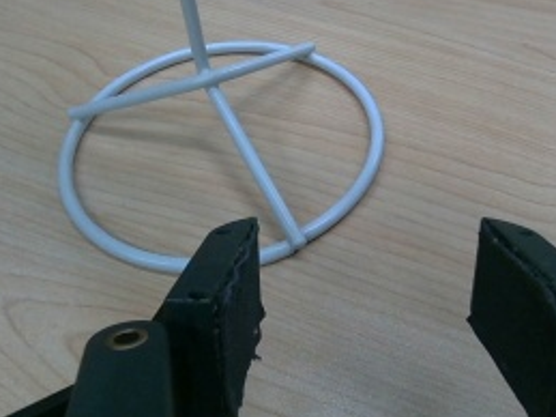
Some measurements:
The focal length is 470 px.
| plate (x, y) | not in the image |
| rack (x, y) | (239, 136) |
| est. distance the spot at (385, 364) to the spot at (91, 274) | 106 mm |
| range to the spot at (220, 72) | 188 mm |
